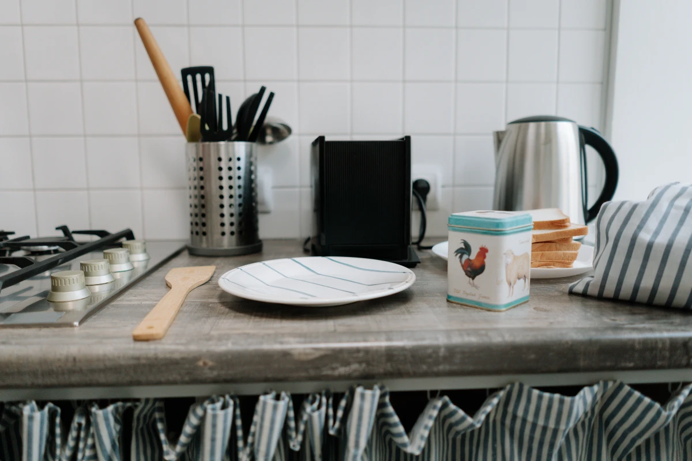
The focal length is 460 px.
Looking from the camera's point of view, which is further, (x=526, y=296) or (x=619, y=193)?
(x=619, y=193)

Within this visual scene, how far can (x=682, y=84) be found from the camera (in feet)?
3.03

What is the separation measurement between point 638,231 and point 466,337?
0.26m

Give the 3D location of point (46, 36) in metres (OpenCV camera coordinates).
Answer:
(-0.61, -0.40, 0.95)

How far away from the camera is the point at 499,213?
54cm

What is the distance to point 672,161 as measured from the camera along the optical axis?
3.13ft

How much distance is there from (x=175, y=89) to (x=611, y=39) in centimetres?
92

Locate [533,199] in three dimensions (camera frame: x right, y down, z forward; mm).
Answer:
(350, -58, 869)

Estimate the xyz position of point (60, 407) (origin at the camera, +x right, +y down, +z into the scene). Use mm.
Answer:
(-322, 200, 525)

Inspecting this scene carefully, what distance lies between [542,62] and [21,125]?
112cm

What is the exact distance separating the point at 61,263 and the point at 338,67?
0.64 m

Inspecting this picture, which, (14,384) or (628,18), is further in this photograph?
(628,18)

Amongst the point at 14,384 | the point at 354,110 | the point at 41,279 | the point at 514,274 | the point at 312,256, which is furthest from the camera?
the point at 354,110

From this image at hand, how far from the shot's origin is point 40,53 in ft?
3.15

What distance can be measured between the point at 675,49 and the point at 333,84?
0.69 meters

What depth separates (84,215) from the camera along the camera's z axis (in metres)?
1.01

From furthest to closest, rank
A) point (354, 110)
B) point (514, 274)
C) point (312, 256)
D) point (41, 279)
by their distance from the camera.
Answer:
point (354, 110)
point (312, 256)
point (41, 279)
point (514, 274)

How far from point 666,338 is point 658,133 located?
70cm

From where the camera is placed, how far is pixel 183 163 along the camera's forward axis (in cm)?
101

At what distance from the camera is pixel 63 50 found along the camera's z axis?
37.8 inches

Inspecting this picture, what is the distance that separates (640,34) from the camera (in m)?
0.97

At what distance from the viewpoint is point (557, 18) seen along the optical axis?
3.29 feet

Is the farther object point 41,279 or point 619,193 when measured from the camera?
point 619,193
